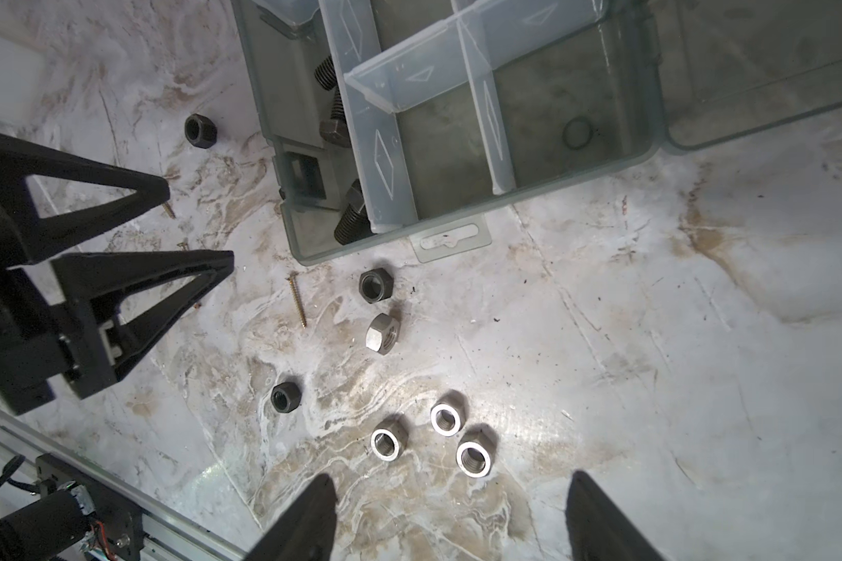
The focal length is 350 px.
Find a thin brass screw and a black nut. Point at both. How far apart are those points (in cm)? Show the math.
Thin brass screw: pixel (306, 323), depth ≈ 27.5 cm
Black nut: pixel (374, 279), depth ≈ 24.4 cm
Gap across the image ≈ 6.9 cm
Depth gap = 27.5 − 24.4 = 3.1 cm
Total distance = √(gap across the image² + depth gap²) = √(6.9² + 3.1²) = 7.6 cm
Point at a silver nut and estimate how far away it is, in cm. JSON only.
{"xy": [382, 333], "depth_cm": 22.4}
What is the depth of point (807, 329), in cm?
16.7
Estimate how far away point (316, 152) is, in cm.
23.2
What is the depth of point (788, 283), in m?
0.17
